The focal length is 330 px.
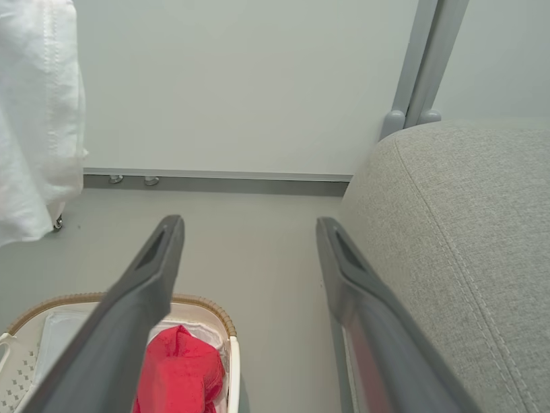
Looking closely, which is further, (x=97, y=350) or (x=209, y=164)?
(x=209, y=164)

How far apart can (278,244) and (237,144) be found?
245 mm

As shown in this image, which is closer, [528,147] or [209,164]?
[528,147]

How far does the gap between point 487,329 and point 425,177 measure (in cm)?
16.4

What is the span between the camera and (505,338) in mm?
214

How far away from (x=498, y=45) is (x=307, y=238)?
1.631 ft

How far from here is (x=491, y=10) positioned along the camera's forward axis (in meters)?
0.59

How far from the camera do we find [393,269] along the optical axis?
1.030 feet

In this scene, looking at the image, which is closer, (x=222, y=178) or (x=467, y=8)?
(x=467, y=8)

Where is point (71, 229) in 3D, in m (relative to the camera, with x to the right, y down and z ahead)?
(-0.508, 0.055, 0.766)

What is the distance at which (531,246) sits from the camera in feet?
0.82

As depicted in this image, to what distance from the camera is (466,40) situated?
0.62 meters

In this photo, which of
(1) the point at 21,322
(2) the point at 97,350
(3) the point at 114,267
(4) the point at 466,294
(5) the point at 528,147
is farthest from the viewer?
(3) the point at 114,267

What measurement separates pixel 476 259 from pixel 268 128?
0.54 metres

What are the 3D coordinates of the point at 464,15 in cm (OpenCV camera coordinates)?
(31.8, -32.3, 59.9)

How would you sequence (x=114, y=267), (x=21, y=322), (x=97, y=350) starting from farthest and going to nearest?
(x=114, y=267)
(x=21, y=322)
(x=97, y=350)

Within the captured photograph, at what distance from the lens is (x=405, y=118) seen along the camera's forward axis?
71.2 cm

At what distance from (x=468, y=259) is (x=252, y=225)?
0.57m

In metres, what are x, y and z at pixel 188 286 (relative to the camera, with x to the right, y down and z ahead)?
(-0.177, 0.161, 0.650)

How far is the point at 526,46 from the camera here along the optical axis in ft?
2.06

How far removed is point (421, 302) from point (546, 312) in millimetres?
78

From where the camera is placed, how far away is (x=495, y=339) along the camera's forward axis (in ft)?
0.71

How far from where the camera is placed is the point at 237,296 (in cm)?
63.5
